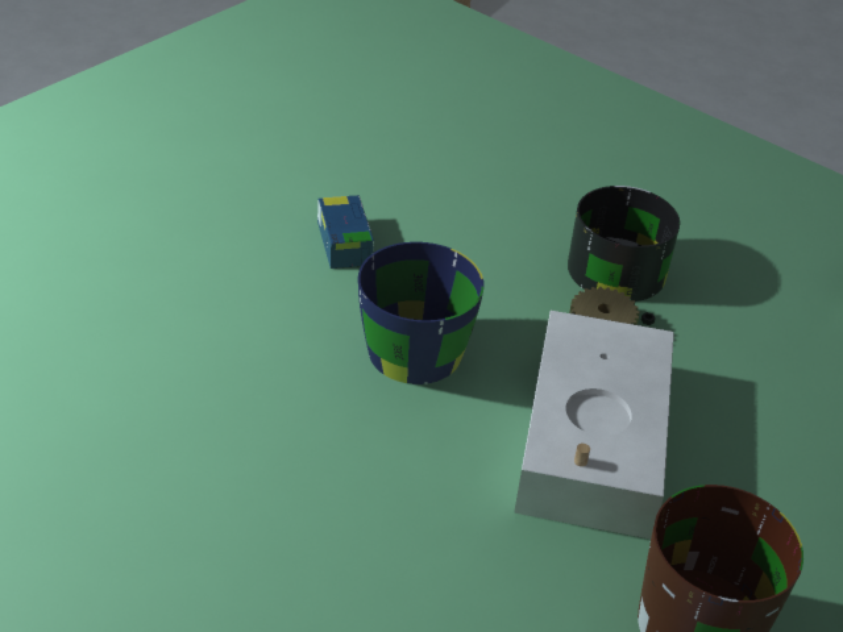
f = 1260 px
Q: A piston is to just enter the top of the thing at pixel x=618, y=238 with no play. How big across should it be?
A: roughly 8 centimetres
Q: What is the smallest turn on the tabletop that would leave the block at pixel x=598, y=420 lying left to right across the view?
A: roughly 79 deg
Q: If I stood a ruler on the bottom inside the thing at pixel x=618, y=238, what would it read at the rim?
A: roughly 5 centimetres
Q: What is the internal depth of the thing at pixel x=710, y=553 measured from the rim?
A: roughly 8 centimetres
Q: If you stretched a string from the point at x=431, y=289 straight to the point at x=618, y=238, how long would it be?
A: roughly 20 centimetres
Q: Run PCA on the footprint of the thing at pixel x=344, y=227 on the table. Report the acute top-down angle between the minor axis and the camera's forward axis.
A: roughly 77 deg
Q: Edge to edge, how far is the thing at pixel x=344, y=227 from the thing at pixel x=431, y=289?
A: roughly 7 centimetres
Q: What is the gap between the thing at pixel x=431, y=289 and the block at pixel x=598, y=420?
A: roughly 5 centimetres
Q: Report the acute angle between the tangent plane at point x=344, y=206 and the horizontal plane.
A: roughly 0 deg
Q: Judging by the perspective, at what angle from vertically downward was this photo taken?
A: roughly 49 deg
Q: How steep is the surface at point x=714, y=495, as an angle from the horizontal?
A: roughly 87 deg
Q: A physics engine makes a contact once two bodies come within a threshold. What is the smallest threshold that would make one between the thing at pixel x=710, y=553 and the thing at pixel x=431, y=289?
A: roughly 21 centimetres
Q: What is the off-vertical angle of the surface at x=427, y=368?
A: roughly 11 deg
